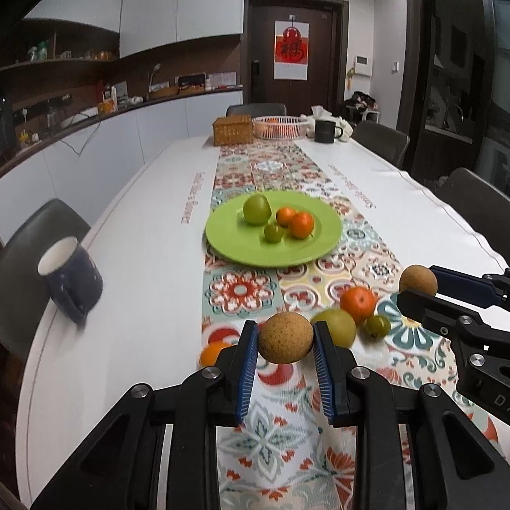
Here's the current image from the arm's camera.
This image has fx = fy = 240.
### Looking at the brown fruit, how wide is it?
26mm.

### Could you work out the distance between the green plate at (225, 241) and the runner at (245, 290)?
92mm.

